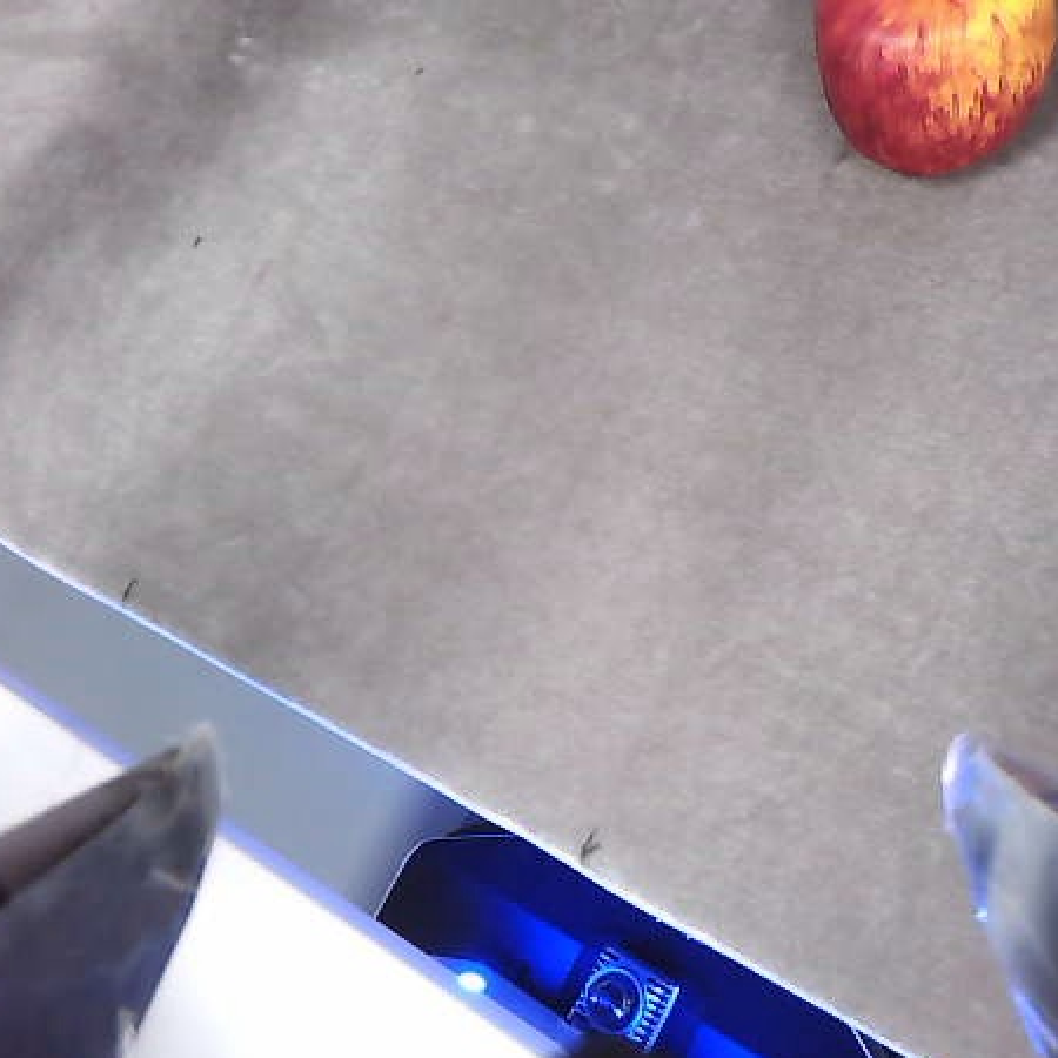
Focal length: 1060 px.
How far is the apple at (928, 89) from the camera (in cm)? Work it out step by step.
Physical size ≈ 6.5 cm
Opposite edges: (824, 89), (1042, 89)
Size in pixels = 1042 − 824 = 218 px
Depth = focal length × physical size ÷ size in pixels = 1060 × 6.5 ÷ 218 = 31.6 cm
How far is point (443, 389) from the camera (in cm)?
40.1
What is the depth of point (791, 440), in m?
0.348
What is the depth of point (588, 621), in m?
0.354
